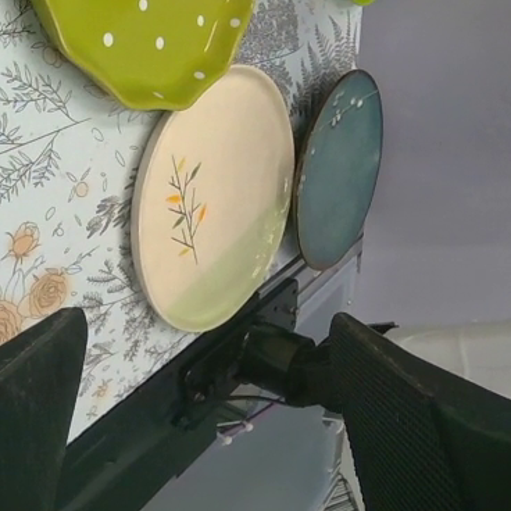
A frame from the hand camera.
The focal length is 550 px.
**Question:** If the green plate located at (143, 2) slid sideways at a constant speed, which way, right or left, would get it out of the photo sooner?
**Answer:** left

**Question:** To push the green plate located at (143, 2) off the farther of the photo's left and right edges, which side of it do I poke, left or right?
**Answer:** left

